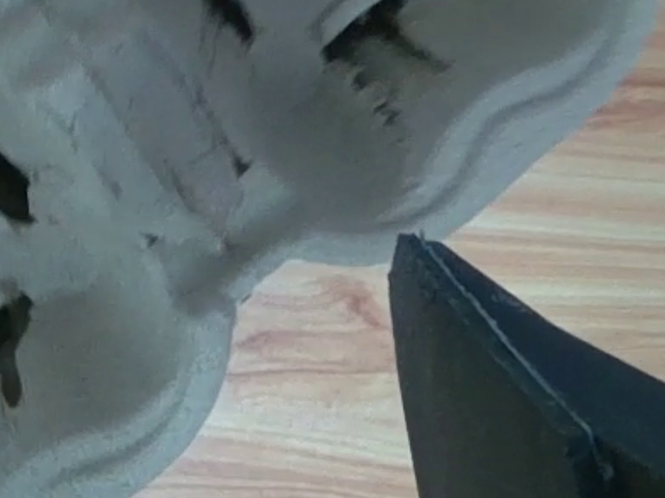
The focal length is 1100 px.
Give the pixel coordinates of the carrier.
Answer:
[138, 106]

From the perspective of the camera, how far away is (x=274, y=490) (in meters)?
0.312

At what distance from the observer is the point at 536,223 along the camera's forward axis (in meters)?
0.302

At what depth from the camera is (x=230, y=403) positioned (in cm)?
30.0

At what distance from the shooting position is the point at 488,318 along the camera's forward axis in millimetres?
110

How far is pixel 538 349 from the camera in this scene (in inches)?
4.06

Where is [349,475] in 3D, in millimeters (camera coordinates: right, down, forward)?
(3, 62, 315)

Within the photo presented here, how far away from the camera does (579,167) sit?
300 millimetres

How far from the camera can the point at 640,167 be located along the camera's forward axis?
11.96 inches

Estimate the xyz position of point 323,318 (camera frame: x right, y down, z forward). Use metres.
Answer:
(-0.003, 0.018, 0.298)

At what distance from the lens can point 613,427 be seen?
84mm
